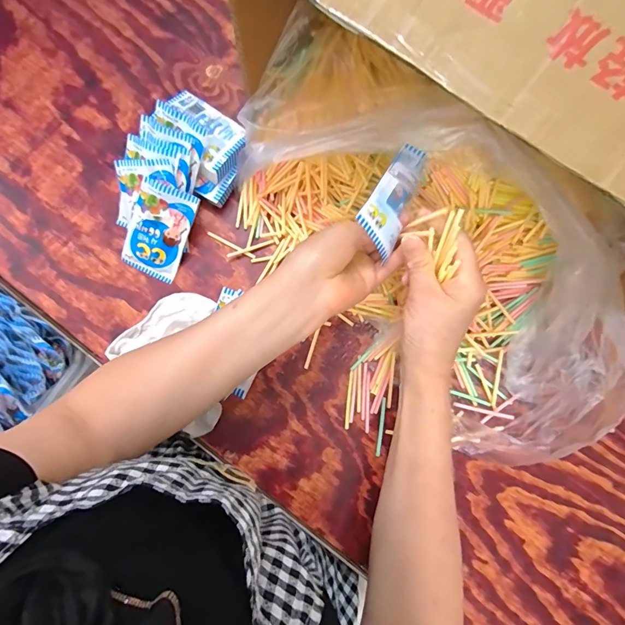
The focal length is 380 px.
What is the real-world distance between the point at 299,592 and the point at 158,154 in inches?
16.46

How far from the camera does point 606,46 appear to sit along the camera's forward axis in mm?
232

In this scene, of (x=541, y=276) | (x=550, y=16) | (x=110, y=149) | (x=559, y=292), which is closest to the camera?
(x=550, y=16)

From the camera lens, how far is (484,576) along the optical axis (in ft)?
1.266

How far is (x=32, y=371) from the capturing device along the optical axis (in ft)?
1.584

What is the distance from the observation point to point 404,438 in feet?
1.020

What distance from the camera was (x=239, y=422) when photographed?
411mm

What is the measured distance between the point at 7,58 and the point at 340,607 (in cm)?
76.6

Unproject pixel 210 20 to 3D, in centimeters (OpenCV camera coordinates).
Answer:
(-13.7, -39.4, 51.0)

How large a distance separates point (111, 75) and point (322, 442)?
533 mm

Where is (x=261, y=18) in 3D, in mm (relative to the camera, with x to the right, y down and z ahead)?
(-45, -260, 333)

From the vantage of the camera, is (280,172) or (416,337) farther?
(280,172)

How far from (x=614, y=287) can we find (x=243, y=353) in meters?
0.304

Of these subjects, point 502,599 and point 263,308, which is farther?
point 502,599

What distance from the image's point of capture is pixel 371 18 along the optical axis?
26.0 centimetres

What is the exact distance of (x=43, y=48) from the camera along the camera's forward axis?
1.622 ft

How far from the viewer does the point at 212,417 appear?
0.407m

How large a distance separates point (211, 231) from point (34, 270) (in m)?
0.209

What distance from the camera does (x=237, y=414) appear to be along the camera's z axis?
41.2 centimetres

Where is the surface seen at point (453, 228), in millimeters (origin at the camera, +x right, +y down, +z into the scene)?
(111, -66, 297)

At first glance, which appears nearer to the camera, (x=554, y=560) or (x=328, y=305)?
(x=328, y=305)

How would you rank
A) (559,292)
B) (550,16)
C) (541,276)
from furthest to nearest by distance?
(541,276)
(559,292)
(550,16)

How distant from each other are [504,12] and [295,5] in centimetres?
20.4
